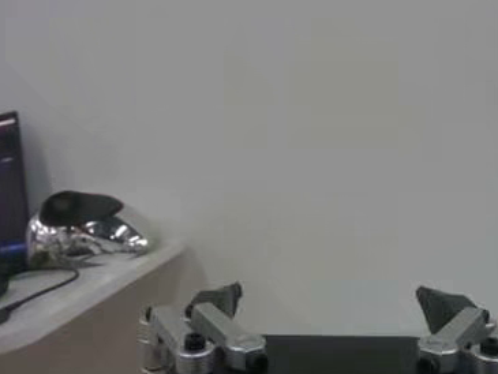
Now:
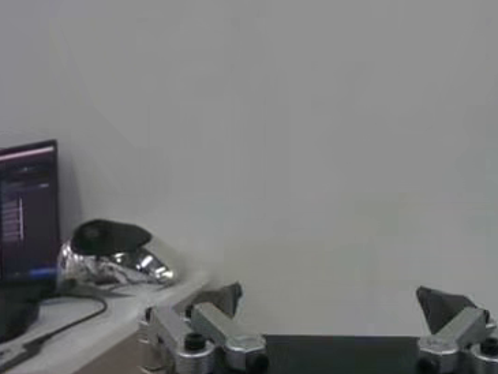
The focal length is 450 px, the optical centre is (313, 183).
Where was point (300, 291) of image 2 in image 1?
[277, 253]
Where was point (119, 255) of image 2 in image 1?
[91, 225]
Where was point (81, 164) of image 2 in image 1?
[45, 136]
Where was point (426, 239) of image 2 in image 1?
[399, 195]
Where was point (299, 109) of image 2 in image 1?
[267, 70]
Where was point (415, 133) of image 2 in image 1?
[385, 89]
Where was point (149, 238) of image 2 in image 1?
[121, 206]
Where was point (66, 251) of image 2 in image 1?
[35, 225]
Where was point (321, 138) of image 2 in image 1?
[291, 98]
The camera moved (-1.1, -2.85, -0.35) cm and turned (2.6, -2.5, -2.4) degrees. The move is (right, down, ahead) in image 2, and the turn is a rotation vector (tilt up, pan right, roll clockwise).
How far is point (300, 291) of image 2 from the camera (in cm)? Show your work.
Same point in image 1: (277, 253)
Lens distortion: small
Corrected for the turn = (277, 253) rotated by (-2.6, 2.5, 2.4) degrees = (293, 273)
Disparity in y = 273 - 291 = -18 px
Pixels from centre = 273 - 183 = 90 px
Depth = (focal length * move down - pixels from centre * move ahead) / disparity = (450 * (-2.85) - 90 * (-0.35)) / (-18) = (-1282.5 - (-31.5)) / (-18) = -1251 / (-18) = 69.5 cm
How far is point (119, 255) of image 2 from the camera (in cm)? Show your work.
Same point in image 1: (91, 225)
Lens distortion: small
Corrected for the turn = (91, 225) rotated by (-2.6, 2.5, 2.4) degrees = (112, 236)
Disparity in y = 236 - 255 = -19 px
Pixels from centre = 236 - 183 = 53 px
Depth = (focal length * move down - pixels from centre * move ahead) / disparity = (450 * (-2.85) - 53 * (-0.35)) / (-19) = (-1282.5 - (-18.55)) / (-19) = -1263.95 / (-19) = 66.5 cm
